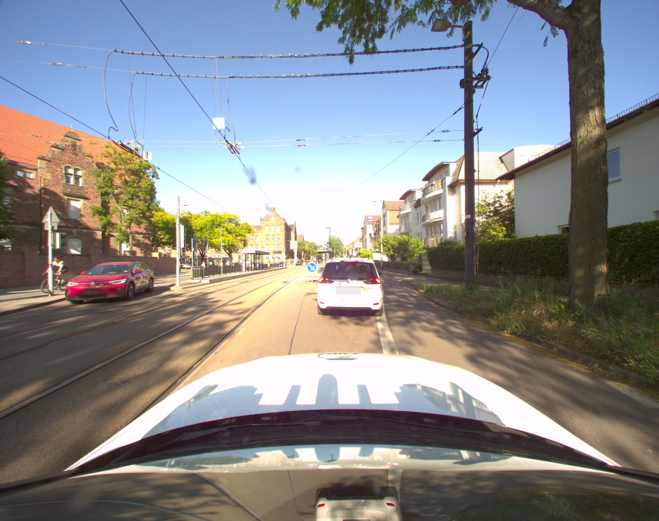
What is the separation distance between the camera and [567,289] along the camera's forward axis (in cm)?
483

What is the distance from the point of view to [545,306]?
497 cm

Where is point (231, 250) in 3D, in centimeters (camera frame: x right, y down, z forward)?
(-2193, -187, 5287)

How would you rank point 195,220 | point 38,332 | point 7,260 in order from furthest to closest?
point 195,220 > point 7,260 > point 38,332

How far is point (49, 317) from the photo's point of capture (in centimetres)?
737

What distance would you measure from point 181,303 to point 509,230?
2083 cm

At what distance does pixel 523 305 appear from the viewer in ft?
18.0

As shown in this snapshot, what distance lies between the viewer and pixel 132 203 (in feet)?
99.4

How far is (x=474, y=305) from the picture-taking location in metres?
6.58

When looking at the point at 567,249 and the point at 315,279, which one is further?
the point at 315,279

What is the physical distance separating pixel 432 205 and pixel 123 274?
27.8 metres

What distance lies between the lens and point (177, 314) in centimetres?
739

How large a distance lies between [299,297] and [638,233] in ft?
33.9

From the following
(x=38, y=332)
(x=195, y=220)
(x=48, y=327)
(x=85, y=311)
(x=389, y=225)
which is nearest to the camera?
(x=38, y=332)

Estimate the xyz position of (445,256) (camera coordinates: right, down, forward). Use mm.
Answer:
(7437, -144, 16415)

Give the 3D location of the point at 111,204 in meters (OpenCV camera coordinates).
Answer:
(-26.19, -6.26, 28.97)

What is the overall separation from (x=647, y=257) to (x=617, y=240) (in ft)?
2.45

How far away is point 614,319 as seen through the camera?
4088 millimetres

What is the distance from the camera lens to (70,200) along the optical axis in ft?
100

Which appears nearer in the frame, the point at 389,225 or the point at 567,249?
the point at 567,249

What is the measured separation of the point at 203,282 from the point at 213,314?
1167 cm

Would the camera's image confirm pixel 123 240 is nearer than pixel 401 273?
No

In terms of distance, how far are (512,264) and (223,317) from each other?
11.6m
